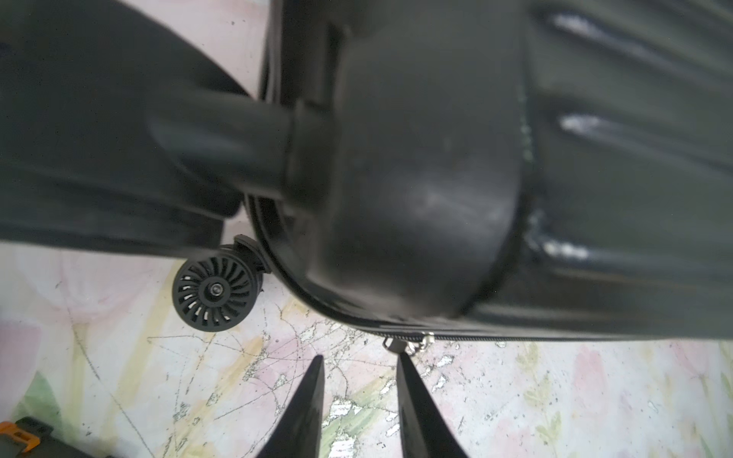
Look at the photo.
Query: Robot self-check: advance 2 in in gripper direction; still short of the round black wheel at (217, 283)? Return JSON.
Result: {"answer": true}
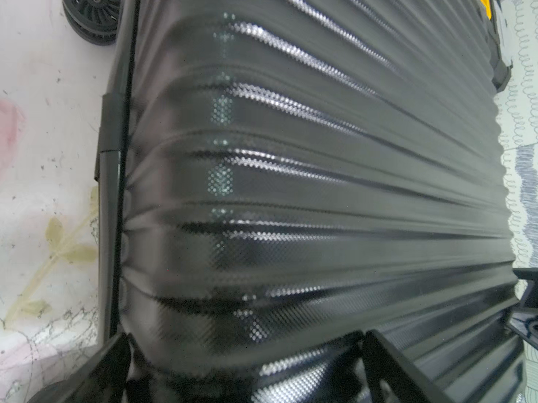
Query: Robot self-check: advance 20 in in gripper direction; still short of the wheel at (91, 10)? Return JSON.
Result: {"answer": false}
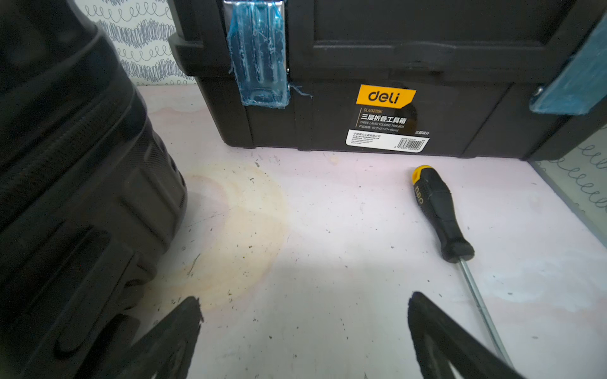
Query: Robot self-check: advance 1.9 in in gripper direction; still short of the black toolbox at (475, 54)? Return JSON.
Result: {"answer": true}
